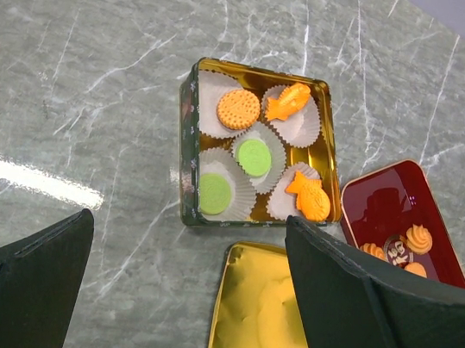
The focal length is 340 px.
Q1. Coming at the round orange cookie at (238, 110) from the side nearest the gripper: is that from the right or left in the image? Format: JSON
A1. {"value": "left"}

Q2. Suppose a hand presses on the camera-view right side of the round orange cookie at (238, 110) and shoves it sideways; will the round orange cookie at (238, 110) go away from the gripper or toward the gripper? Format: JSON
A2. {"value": "toward the gripper"}

